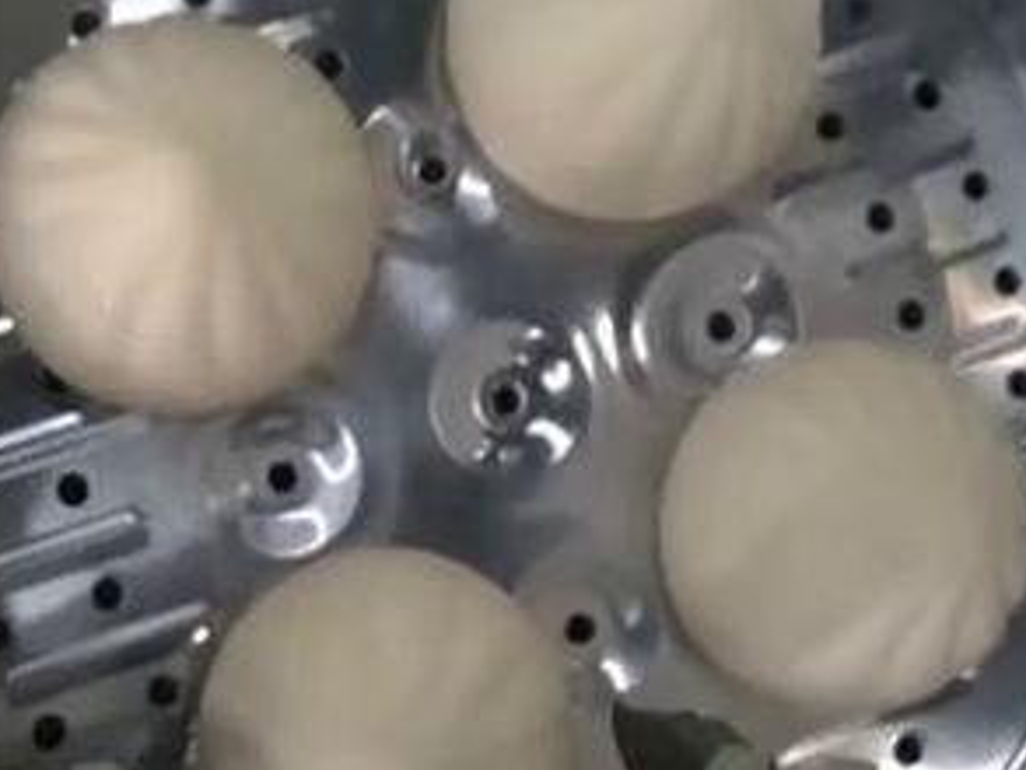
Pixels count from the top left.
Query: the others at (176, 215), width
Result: 0.071 m
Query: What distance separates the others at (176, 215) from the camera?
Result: 0.195 m
